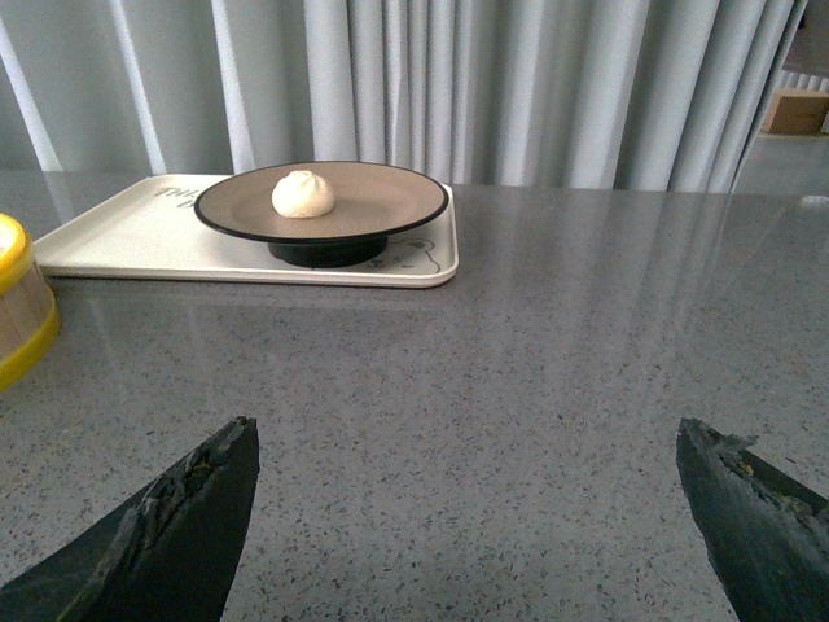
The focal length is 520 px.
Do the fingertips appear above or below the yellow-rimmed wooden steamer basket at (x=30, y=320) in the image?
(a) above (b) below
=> b
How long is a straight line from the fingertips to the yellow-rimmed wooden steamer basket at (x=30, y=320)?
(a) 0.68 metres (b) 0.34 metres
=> b
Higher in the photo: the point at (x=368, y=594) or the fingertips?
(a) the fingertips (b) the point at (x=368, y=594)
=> a
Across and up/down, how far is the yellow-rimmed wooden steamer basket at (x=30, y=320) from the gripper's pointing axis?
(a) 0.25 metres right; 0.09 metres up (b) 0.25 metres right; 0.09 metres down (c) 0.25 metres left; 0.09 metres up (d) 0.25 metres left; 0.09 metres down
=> d
